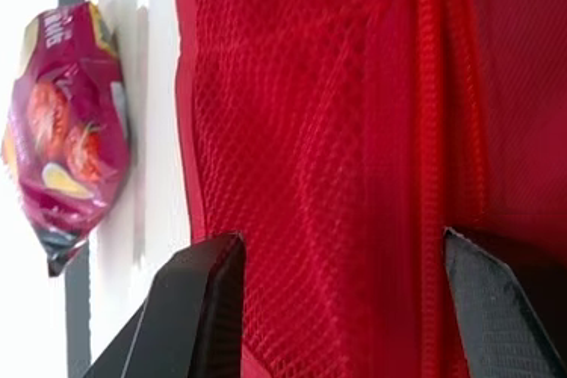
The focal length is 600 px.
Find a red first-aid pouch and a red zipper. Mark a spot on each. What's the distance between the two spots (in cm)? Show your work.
Red first-aid pouch: at (472, 27), depth ≈ 8.6 cm
Red zipper: at (445, 15), depth ≈ 8.9 cm
Offset in the image plane ≈ 0.4 cm
Depth offset = 8.9 - 8.6 = 0.3 cm
Distance = sqrt(offset in the image plane^2 + depth offset^2) = sqrt(0.4^2 + 0.3^2) = 0.5 cm
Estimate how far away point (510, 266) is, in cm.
7.3
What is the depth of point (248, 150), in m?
0.146
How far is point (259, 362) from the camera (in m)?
0.144
